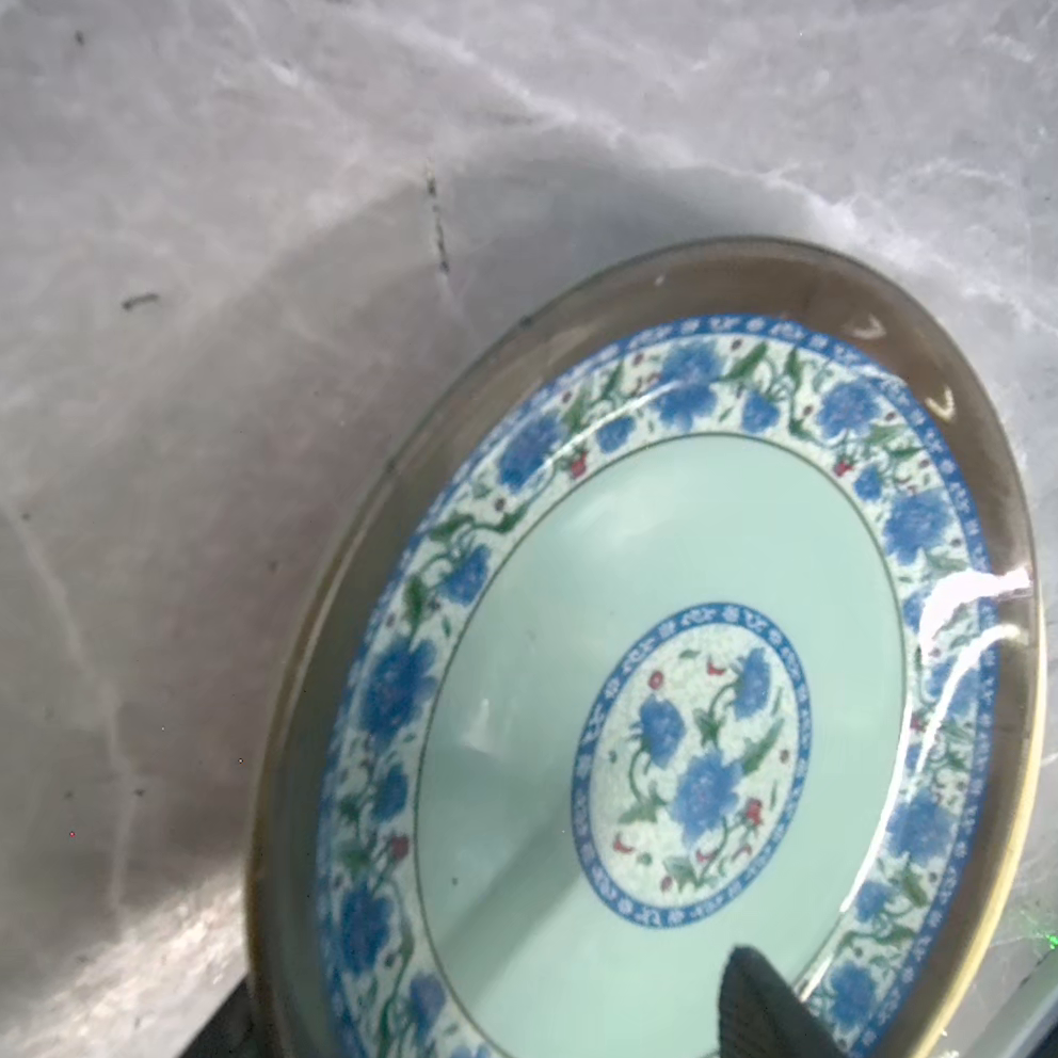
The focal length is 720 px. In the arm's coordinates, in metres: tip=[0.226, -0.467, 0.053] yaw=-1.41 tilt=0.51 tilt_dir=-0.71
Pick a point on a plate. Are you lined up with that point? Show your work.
Plate: pixel (645, 667)
Spot straight below the gripper: (473, 945)
Offset right in the image ≈ 0.032 m
Offset up in the image ≈ 0.035 m
Image right, in the arm's axes = (cos(yaw), sin(yaw)) = (cos(-1.41), sin(-1.41)) = (0.160, -0.987)
Image up, in the arm's axes = (-sin(yaw), cos(yaw)) = (0.987, 0.160)
Move = offset right × image right + offset up × image up = 0.032 × (0.160, -0.987) + 0.035 × (0.987, 0.160) = (0.040, -0.026) m
New position = tip + move = (0.226, -0.467) + (0.040, -0.026) = (0.266, -0.493) m
Distance to move = √(0.040² + (-0.026)²) = 0.048 m
Lined up (within 0.02 m)? 0.048 ≥ 0.02, so no
